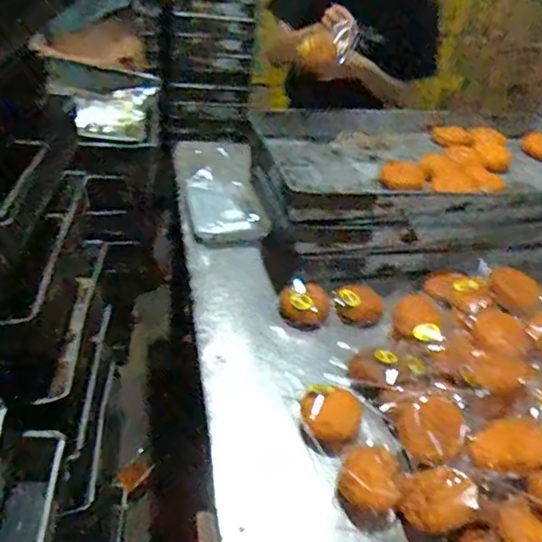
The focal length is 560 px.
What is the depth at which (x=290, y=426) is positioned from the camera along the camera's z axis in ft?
2.682

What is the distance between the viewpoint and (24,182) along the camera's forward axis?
0.610m

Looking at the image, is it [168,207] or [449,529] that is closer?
[449,529]

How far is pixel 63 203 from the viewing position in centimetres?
85.9

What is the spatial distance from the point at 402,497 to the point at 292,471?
15.1 cm

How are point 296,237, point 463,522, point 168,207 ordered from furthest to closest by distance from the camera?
point 168,207, point 296,237, point 463,522

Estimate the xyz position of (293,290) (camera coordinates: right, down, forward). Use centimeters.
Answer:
(4.1, 3.5, 101.0)

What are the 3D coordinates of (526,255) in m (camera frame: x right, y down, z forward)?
(0.551, -0.034, 1.206)

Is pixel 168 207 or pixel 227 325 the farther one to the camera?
pixel 168 207

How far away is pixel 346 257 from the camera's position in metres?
1.132

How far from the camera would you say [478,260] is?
3.846 ft

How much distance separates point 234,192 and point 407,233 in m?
0.413

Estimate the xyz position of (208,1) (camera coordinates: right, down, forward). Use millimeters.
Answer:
(-249, -1074, 2222)

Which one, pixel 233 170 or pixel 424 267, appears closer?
pixel 424 267

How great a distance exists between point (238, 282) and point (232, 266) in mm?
50

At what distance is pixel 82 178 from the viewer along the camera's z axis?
89.3 centimetres

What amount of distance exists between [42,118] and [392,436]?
68.9 cm

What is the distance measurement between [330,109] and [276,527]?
3.186 feet

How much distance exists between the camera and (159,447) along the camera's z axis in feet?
5.375

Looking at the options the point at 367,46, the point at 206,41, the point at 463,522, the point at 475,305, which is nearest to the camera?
the point at 463,522

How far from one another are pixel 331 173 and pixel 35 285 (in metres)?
0.699

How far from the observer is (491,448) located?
0.741 m

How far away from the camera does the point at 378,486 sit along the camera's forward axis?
0.735 m
